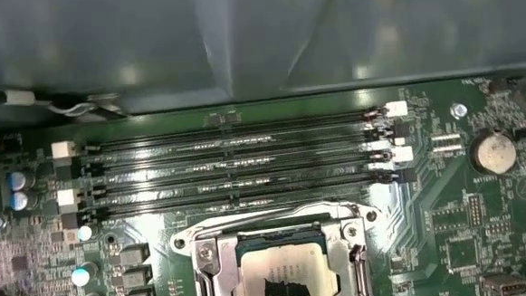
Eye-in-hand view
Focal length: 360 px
The estimated width of the round coin battery is 1 inch.
The actual distance between the round coin battery located at (493, 152) and the cpu located at (279, 272) is close to 5 inches.
